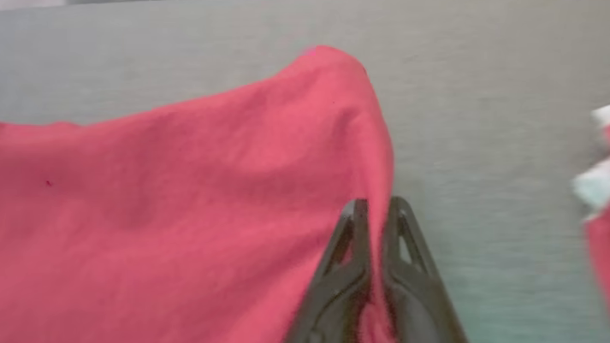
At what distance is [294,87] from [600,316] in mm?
130

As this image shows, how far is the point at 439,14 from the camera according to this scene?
254mm

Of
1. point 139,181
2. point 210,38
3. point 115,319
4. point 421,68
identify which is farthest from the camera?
point 210,38

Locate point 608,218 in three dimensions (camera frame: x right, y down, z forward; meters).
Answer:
(0.106, 0.017, 0.133)

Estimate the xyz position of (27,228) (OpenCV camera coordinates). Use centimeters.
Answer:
(-9.1, 1.9, 15.3)

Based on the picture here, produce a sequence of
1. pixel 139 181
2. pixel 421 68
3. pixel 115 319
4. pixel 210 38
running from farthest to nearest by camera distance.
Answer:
pixel 210 38, pixel 421 68, pixel 139 181, pixel 115 319

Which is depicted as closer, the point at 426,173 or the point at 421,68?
the point at 426,173

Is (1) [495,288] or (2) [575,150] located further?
(2) [575,150]

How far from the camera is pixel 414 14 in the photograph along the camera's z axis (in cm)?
25.7

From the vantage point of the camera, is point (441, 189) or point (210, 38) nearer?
point (441, 189)

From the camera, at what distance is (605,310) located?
124 millimetres

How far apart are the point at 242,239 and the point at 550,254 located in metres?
0.106

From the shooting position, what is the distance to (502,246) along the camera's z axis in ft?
0.470

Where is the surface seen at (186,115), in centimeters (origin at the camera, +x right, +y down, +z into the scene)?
(-4.2, -2.0, 15.9)

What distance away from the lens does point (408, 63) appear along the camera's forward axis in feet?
0.721

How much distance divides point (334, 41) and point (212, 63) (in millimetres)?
69

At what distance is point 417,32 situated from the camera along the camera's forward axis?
9.47 inches

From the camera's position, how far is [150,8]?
0.991 feet

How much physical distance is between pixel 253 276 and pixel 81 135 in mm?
84

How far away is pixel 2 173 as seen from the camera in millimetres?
158

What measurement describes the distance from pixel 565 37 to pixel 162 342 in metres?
0.245

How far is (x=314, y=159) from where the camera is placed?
0.140 metres

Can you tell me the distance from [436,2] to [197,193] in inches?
8.10
